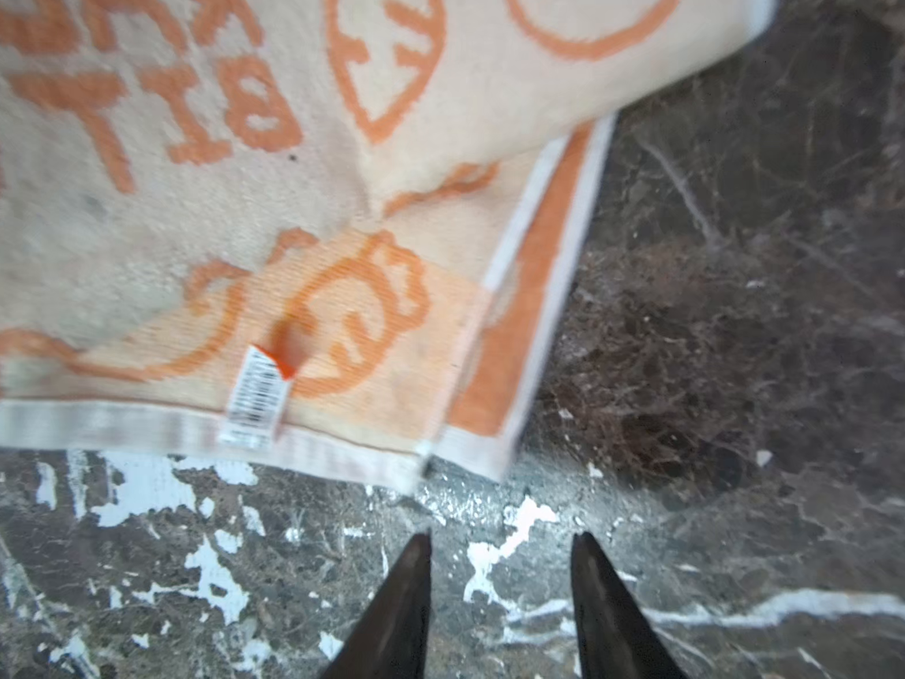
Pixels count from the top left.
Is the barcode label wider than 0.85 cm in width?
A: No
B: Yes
B
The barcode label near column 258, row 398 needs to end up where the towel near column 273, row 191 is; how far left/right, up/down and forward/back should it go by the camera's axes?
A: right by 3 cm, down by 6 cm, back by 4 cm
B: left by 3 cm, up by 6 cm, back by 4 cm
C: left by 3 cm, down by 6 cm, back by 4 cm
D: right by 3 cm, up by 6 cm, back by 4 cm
D
